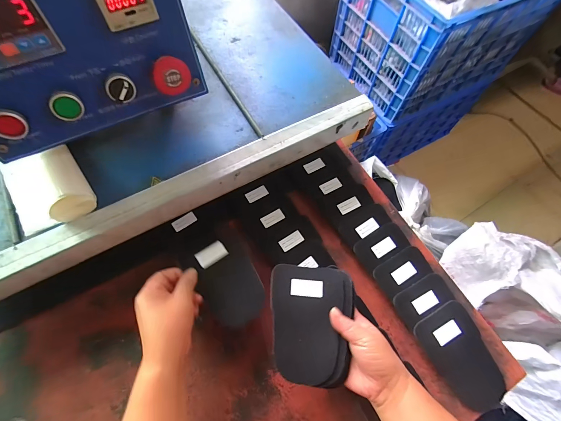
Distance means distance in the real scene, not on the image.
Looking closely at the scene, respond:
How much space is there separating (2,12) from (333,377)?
472mm

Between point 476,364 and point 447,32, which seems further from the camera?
point 447,32

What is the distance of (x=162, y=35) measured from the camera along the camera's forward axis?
295 millimetres

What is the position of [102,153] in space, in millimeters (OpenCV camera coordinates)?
(-254, -81, 401)

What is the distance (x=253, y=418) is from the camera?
38.5 cm

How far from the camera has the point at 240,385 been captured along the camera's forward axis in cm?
40.0

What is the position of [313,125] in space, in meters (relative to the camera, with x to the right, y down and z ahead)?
(0.051, -0.132, 0.437)

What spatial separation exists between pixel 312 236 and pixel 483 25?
0.901 metres

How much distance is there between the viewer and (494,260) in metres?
0.883

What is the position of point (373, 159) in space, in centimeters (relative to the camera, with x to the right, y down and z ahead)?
(34.4, -18.9, 104.0)

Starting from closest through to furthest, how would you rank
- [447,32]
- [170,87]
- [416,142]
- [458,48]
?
[170,87] → [447,32] → [458,48] → [416,142]

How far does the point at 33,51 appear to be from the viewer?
0.251 metres

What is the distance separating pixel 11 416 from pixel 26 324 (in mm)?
116

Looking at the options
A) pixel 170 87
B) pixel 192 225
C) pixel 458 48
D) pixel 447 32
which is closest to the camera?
pixel 170 87

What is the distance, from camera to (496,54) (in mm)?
1072

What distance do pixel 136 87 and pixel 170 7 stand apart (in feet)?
0.287

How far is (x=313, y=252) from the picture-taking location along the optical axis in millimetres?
469

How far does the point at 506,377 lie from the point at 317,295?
0.311 m

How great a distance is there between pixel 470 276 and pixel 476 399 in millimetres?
645

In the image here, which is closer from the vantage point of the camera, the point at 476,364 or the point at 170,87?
the point at 170,87

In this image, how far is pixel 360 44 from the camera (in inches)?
41.73

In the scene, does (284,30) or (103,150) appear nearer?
(103,150)

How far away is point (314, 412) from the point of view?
0.389m
